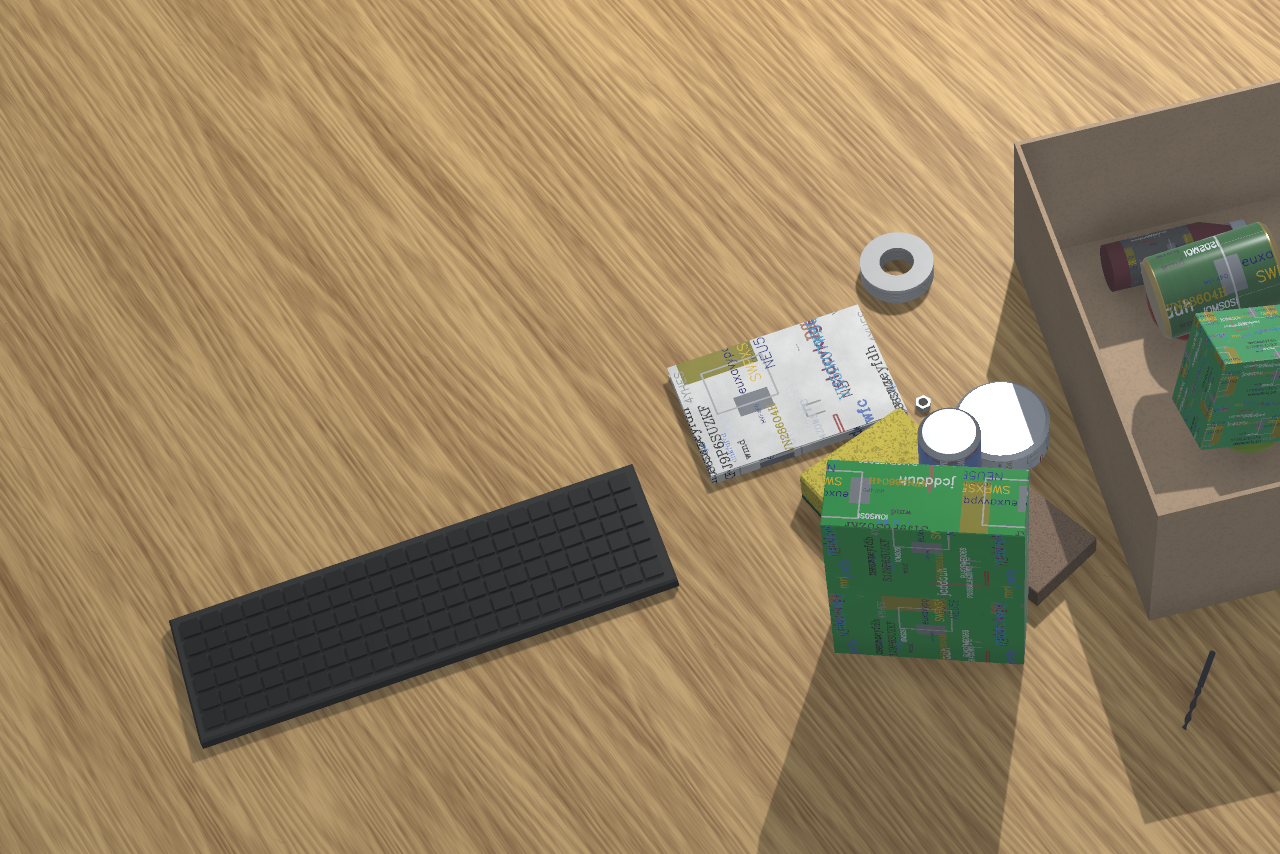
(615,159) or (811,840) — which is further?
(615,159)

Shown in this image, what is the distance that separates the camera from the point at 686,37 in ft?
8.794

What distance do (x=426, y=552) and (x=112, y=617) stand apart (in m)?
0.289

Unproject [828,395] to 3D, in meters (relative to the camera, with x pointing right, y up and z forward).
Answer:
(0.170, 0.028, 2.407)

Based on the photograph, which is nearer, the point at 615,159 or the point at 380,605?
the point at 380,605

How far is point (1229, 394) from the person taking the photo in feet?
7.167

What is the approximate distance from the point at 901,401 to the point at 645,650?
0.329 meters

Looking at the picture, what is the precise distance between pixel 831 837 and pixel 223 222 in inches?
35.16

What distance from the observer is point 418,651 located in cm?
230.4

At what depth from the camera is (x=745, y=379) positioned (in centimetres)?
242.7

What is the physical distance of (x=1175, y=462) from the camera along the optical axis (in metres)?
2.337

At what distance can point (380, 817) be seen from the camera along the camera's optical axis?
7.348 feet

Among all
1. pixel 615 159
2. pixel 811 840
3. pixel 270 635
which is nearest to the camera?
pixel 811 840

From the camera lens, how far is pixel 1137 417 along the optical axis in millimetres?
2367

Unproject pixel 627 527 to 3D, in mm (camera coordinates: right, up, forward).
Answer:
(-11, -89, 2352)

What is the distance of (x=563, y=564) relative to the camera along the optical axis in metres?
2.336

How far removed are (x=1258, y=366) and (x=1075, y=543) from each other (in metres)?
0.227

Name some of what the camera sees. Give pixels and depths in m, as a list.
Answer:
- book [785, 393]: 2.413 m
- can [1212, 277]: 2.272 m
